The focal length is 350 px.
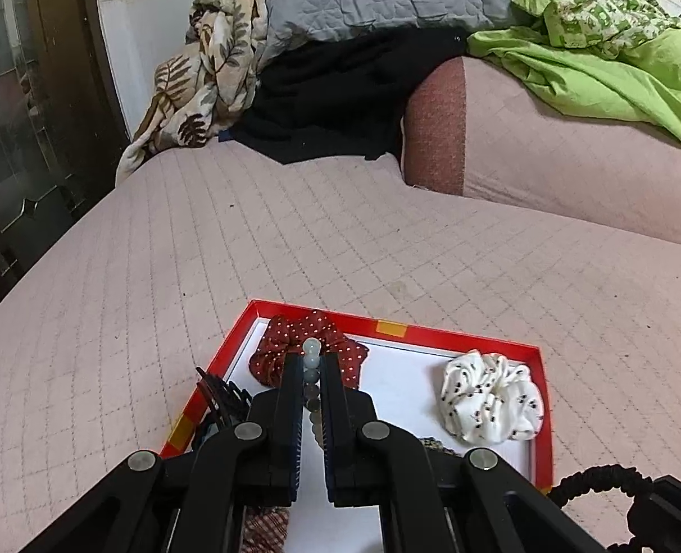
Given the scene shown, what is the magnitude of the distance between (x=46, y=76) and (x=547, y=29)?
3.734 feet

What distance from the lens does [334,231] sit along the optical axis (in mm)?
434

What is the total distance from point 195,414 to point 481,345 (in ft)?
0.770

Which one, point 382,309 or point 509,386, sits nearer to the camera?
point 509,386

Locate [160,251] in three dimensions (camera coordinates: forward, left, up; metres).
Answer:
(0.413, 0.237, 0.033)

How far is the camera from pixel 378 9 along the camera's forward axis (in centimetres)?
49.0

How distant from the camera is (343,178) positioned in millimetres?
523

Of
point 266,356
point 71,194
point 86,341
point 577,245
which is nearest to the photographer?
point 266,356

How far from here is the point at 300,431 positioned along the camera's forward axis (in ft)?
0.274

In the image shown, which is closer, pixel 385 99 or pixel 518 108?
pixel 518 108

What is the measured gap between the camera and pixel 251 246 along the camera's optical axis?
16.24 inches

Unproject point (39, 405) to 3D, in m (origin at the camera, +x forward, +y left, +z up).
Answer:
(0.233, 0.303, -0.134)

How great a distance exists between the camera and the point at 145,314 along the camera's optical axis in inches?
13.07

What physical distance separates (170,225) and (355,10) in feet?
1.642

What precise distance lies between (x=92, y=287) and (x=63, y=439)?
0.714 ft

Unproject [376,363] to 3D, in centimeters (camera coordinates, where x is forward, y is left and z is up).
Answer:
(28.3, -3.1, -7.3)

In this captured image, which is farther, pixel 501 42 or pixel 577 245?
pixel 501 42

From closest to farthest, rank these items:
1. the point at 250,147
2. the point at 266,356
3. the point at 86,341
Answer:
the point at 266,356 < the point at 86,341 < the point at 250,147

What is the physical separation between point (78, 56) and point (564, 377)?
4.016ft

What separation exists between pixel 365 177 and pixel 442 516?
0.522 metres

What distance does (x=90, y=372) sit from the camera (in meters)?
0.271

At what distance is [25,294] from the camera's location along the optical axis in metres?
0.362

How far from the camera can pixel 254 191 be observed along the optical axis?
0.502m
